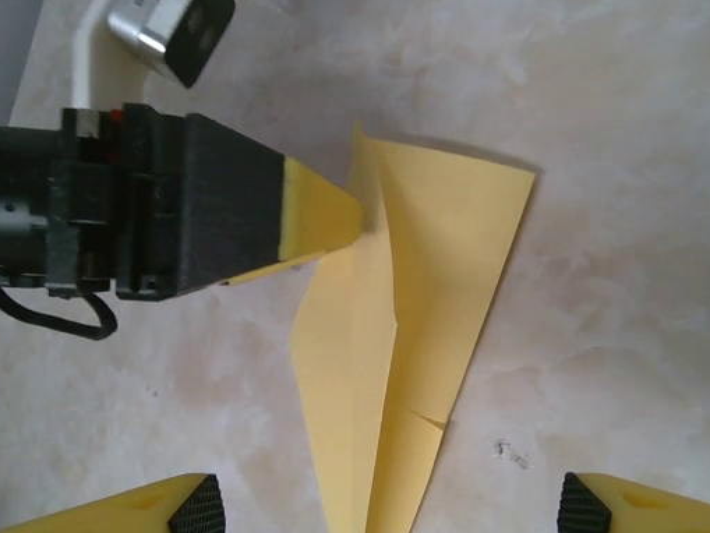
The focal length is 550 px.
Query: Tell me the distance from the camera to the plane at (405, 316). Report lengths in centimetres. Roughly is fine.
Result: approx. 23cm
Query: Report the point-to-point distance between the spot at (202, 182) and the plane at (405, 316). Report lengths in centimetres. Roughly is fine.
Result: approx. 9cm
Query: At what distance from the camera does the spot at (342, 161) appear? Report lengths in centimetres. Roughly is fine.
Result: approx. 28cm
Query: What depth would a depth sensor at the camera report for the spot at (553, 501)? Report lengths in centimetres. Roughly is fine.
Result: approx. 17cm
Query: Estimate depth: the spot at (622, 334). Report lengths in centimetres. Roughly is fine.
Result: approx. 17cm
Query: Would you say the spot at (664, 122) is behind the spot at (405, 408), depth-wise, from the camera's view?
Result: no
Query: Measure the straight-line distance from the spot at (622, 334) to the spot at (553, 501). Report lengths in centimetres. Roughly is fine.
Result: approx. 6cm
